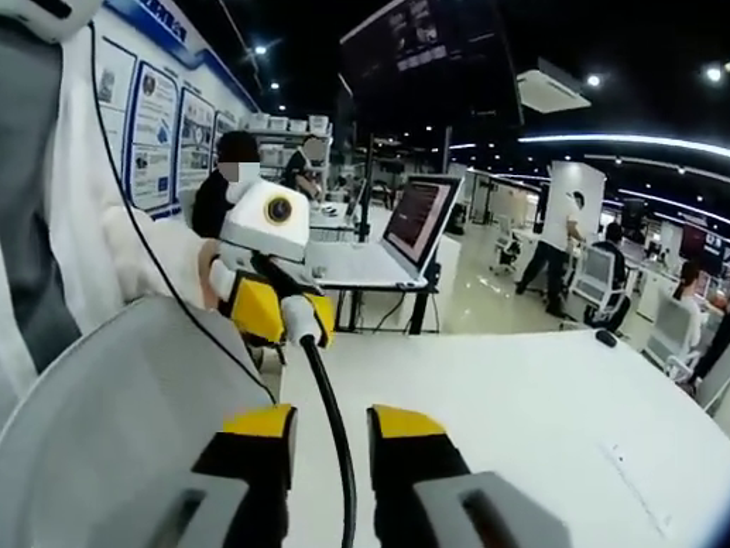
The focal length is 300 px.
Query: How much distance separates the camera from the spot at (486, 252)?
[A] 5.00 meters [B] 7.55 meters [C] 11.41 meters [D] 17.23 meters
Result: [A] 5.00 meters
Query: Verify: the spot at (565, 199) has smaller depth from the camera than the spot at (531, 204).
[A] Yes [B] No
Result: [A] Yes
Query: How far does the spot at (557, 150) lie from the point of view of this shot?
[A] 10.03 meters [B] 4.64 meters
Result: [B] 4.64 meters
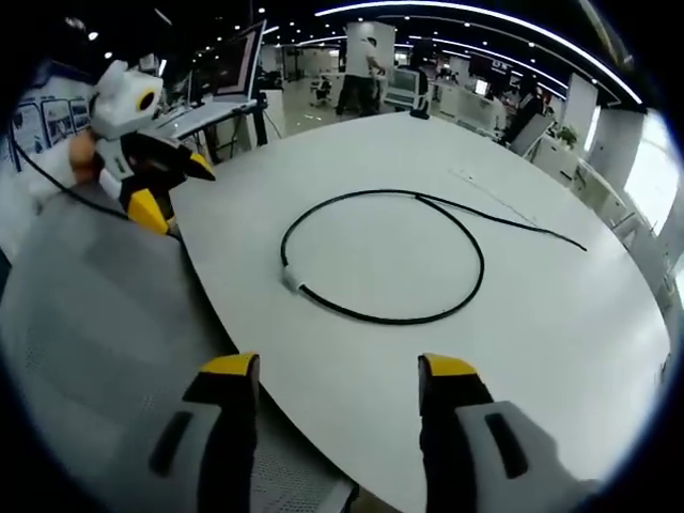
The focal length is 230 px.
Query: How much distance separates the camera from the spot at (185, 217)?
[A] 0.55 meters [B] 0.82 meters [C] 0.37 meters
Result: [C] 0.37 meters
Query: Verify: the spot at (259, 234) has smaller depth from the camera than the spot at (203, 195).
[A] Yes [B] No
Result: [A] Yes
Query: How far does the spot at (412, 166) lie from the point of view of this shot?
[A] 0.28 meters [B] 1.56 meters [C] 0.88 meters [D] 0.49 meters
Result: [D] 0.49 meters
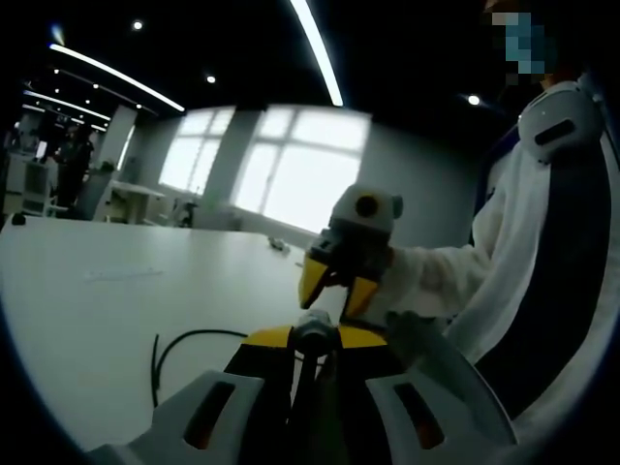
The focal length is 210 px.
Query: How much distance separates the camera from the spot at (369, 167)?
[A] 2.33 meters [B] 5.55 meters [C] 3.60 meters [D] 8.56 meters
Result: [A] 2.33 meters
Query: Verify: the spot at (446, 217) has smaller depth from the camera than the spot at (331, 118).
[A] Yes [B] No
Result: [A] Yes
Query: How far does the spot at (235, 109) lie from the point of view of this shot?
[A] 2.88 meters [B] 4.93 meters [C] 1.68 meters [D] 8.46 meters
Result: [A] 2.88 meters
